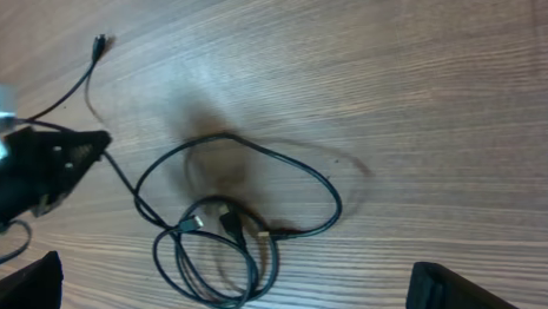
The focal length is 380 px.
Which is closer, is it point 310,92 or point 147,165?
point 310,92

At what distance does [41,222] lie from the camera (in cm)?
63.6

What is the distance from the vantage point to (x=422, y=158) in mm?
350

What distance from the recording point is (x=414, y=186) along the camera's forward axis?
35.5 cm

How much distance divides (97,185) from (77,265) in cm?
14.8

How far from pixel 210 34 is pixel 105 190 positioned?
284mm

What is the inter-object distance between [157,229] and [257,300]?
166mm

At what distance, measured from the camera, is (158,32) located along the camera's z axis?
1.567ft

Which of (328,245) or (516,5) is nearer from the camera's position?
(516,5)

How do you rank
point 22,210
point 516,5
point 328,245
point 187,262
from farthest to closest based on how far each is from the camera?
1. point 187,262
2. point 328,245
3. point 22,210
4. point 516,5

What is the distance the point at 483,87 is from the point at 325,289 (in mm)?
239

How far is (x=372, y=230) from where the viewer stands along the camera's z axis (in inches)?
14.76

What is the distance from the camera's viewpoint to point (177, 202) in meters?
0.485

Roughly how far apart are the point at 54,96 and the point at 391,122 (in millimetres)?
526

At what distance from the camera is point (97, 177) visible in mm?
556

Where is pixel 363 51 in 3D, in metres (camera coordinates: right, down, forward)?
(0.083, -0.097, 0.364)

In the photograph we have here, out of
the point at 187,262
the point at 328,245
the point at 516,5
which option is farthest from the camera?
the point at 187,262

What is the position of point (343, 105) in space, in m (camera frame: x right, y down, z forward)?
(0.067, -0.048, 0.377)

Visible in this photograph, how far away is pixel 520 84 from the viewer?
1.023 feet

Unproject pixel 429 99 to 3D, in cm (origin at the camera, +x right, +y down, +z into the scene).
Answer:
(13.4, -4.8, 34.2)

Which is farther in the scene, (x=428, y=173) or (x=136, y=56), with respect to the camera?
(x=136, y=56)

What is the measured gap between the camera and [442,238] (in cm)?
34.8

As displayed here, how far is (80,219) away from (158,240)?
0.557ft
